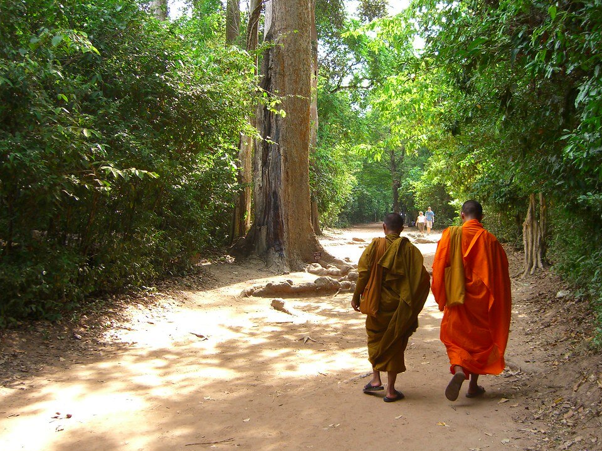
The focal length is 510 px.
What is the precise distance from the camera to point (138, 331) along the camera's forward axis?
7.05 metres

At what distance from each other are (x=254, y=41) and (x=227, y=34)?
4.51 m

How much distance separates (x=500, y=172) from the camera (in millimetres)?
8332

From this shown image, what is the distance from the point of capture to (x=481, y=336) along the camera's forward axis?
4.61m

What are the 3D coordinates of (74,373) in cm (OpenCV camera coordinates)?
(-235, 153, 530)

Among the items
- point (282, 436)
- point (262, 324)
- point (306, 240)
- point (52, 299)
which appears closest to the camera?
point (282, 436)

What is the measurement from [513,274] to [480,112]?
5506 millimetres

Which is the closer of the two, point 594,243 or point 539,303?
point 594,243

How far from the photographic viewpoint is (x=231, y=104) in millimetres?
8992

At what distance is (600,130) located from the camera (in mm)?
3553

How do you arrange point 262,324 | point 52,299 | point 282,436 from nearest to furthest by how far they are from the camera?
point 282,436 < point 52,299 < point 262,324

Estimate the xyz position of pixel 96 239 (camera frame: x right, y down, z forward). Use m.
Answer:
(-2.93, 0.20, 7.32)

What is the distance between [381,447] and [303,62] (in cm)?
1054

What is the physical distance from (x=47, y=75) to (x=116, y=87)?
5.76ft

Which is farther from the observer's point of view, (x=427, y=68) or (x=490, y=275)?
(x=427, y=68)

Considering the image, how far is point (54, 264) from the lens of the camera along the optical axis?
6180mm

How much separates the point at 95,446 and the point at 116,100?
4.97 metres

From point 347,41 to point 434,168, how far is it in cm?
1327

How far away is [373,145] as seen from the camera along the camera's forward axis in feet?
57.7

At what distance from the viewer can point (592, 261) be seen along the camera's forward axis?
5479mm

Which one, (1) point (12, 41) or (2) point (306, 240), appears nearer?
(1) point (12, 41)

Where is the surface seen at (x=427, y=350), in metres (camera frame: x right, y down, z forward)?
(1.65, 1.63, 6.60)

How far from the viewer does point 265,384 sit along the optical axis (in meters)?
5.27
